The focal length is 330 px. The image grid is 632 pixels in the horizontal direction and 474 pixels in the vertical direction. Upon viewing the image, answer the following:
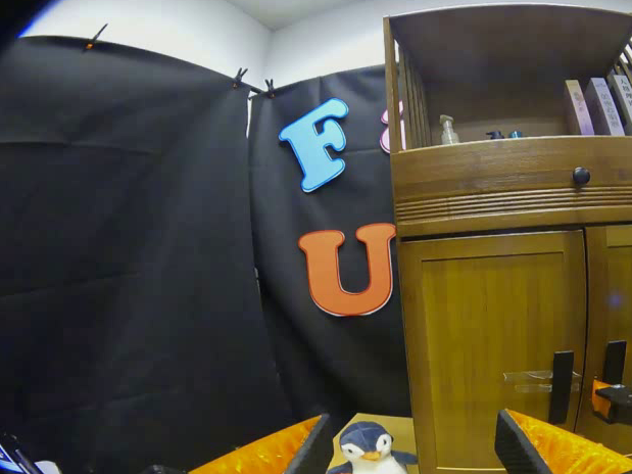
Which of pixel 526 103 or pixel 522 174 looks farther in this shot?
pixel 526 103

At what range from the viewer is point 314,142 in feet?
3.433

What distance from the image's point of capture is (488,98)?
72.5 centimetres

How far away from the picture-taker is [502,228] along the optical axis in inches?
15.13

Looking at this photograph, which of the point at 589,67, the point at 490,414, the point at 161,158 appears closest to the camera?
the point at 490,414

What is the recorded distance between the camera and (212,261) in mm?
891

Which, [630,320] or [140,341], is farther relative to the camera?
[140,341]

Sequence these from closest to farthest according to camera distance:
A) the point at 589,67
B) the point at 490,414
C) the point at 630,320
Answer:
1. the point at 630,320
2. the point at 490,414
3. the point at 589,67

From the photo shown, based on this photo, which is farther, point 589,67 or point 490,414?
point 589,67

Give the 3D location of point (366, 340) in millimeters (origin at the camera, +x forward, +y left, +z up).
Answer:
(927, -140, -352)

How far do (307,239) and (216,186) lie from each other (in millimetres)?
341

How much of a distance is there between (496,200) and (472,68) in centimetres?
54.5

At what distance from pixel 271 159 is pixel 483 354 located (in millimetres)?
940

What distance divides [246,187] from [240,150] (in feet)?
0.468

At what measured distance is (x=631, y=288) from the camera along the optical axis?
0.928ft

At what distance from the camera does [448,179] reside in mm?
429

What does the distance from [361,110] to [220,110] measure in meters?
0.465

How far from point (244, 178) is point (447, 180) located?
2.429ft

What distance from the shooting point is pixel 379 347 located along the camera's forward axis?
907mm

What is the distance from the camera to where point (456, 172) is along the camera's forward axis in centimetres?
42.5

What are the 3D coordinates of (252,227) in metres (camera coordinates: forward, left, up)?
(1.071, 0.211, 0.039)

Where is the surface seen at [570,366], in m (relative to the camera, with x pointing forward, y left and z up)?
(0.302, -0.328, -0.193)

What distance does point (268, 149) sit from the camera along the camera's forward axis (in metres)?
1.098
